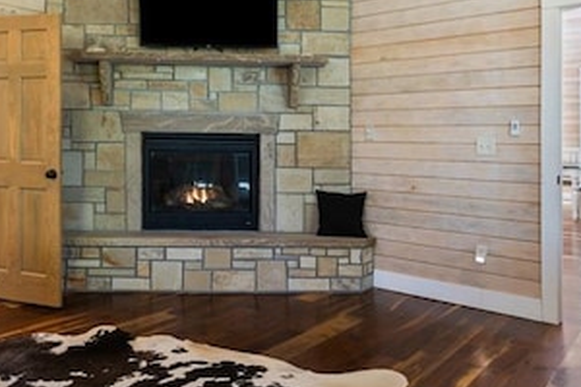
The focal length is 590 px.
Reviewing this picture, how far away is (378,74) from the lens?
15.6ft

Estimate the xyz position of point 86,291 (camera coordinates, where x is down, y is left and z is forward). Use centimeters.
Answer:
(75, 158, 445)

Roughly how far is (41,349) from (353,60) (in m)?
3.16

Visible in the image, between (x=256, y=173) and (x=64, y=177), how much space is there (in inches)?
61.0

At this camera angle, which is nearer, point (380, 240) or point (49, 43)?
point (49, 43)

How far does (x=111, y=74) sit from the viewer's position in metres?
4.44

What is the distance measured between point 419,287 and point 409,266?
0.55 feet

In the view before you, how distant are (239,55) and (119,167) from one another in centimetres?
131

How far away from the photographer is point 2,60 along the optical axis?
407 cm

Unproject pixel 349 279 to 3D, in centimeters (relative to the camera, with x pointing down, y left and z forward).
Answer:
(65, -43, 473)

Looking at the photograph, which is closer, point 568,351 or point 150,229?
point 568,351

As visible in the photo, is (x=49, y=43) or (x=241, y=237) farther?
(x=241, y=237)

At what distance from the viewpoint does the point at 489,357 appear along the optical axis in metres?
3.54

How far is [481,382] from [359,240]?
1.68 metres

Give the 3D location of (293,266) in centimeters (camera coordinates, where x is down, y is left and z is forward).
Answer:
(55, 0, 466)

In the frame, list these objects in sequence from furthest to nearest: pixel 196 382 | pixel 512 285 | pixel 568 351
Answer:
pixel 512 285 > pixel 568 351 > pixel 196 382

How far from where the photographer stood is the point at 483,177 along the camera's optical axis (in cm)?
439

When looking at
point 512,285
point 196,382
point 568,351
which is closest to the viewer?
point 196,382

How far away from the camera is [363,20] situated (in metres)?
4.78

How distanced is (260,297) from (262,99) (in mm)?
1553

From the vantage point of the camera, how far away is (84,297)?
4332 millimetres

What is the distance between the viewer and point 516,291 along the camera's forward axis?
170 inches

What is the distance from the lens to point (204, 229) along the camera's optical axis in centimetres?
478
